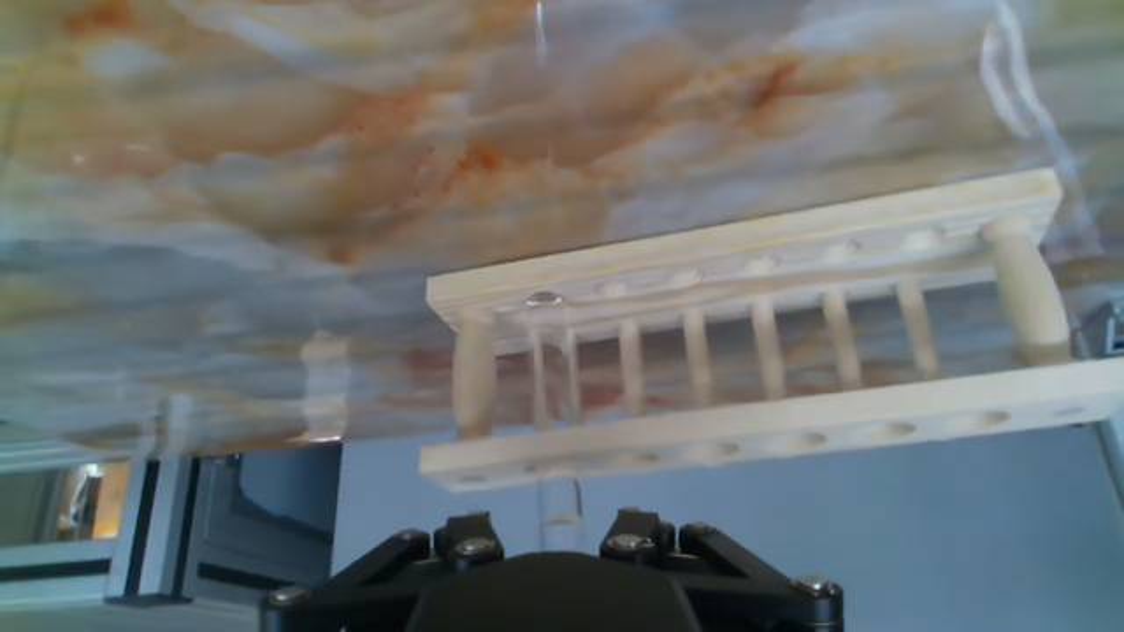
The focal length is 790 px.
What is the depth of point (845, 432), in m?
0.263
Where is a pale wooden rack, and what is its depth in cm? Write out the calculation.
Pixel: (910, 243)
Opposite edges: (454, 376), (1060, 296)
Size in pixels = √((1060 − 454)² + (376 − 296)²) = 611 px
Physical size ≈ 21.3 cm
Depth = focal length × physical size ÷ size in pixels = 790 × 21.3 ÷ 611 = 27.5 cm
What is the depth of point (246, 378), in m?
0.409
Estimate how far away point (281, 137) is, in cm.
23.8
